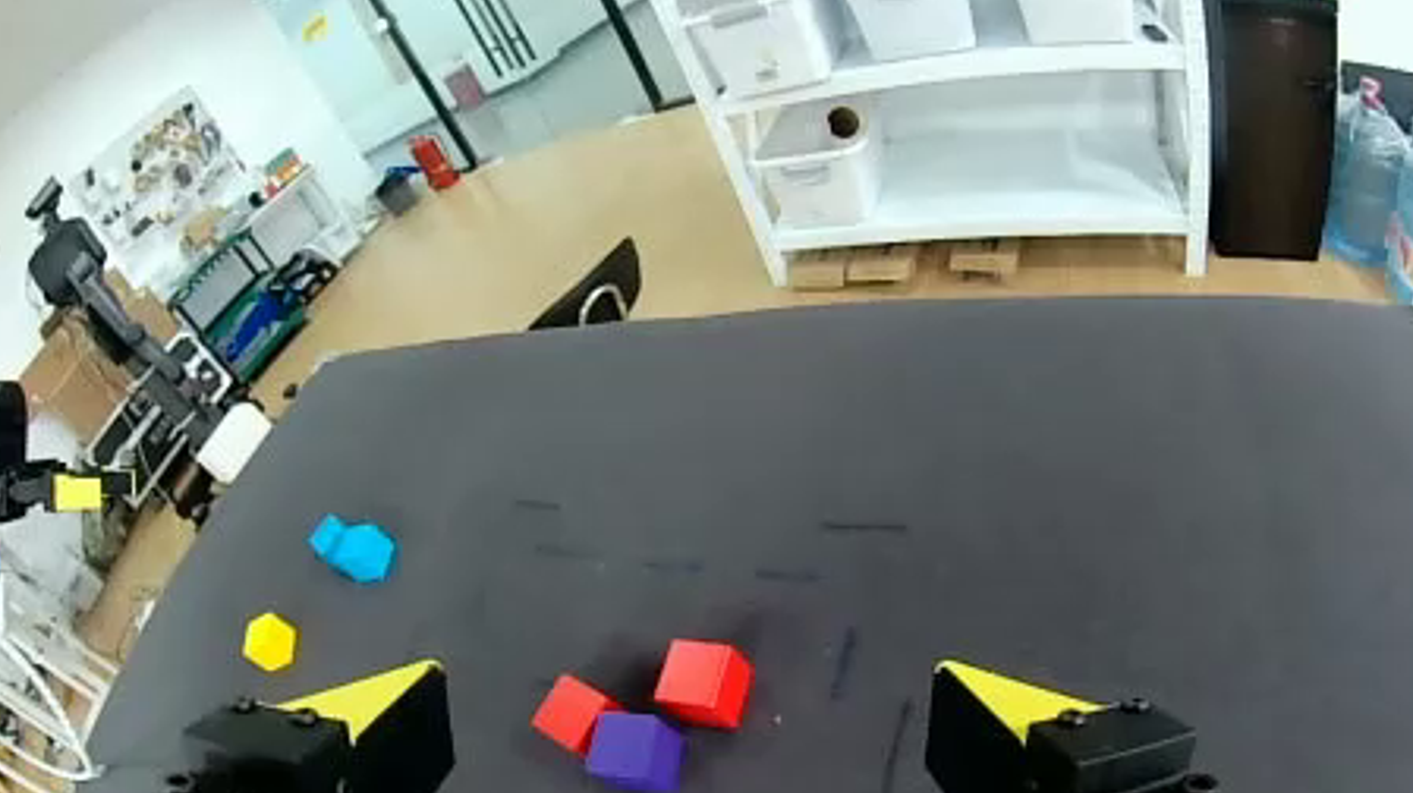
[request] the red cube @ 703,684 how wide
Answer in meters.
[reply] 0.039 meters
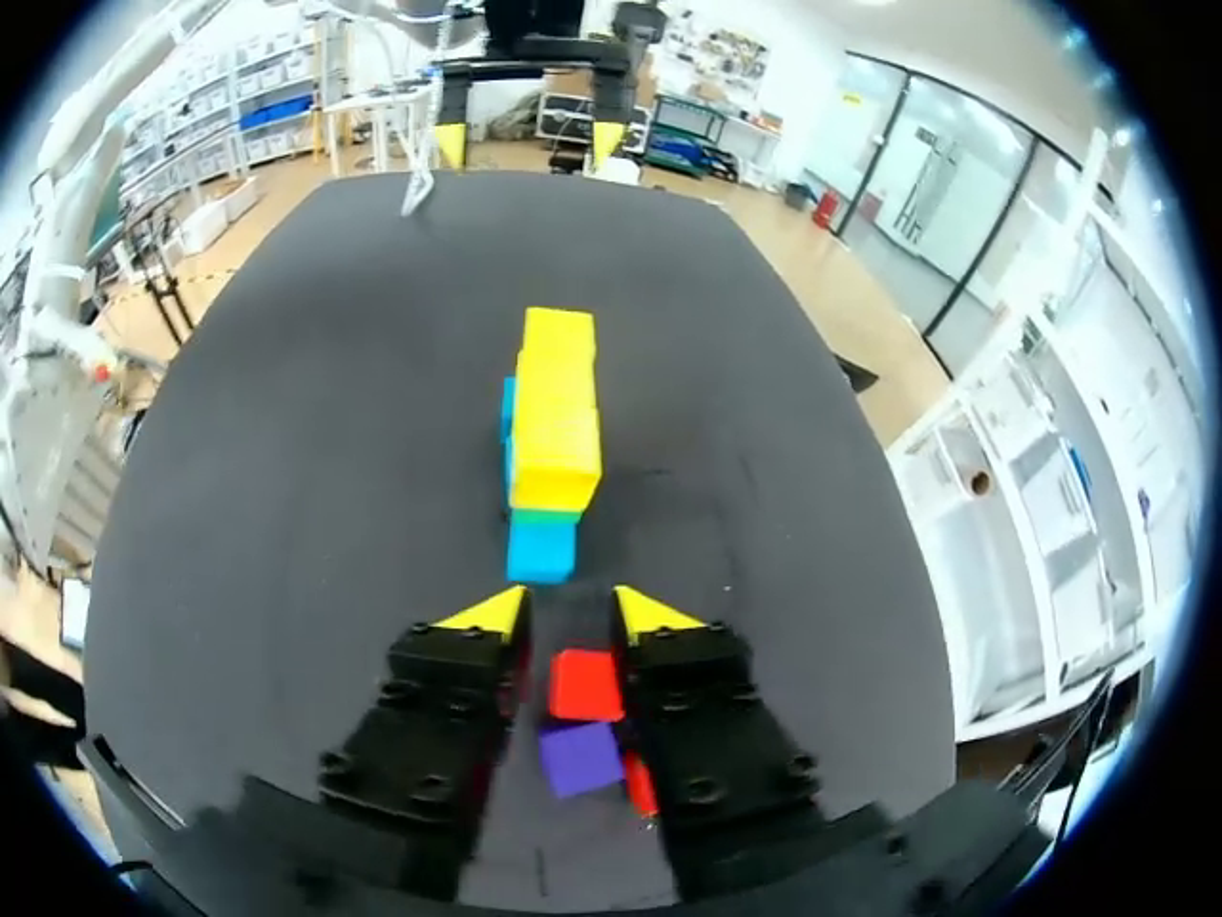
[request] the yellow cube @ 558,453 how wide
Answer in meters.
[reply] 0.031 meters
